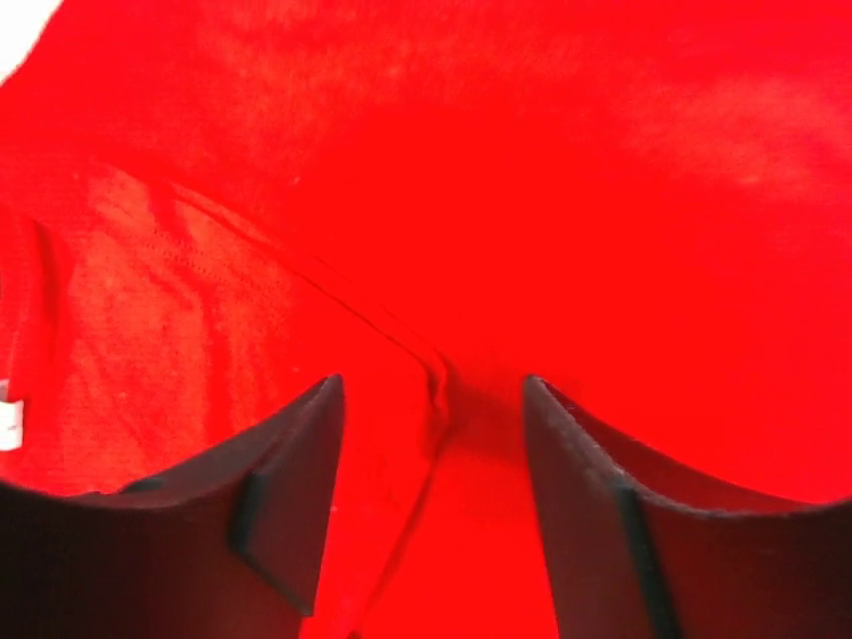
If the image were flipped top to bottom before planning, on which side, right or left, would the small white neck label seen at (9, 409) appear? left
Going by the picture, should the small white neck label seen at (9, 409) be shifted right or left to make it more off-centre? left
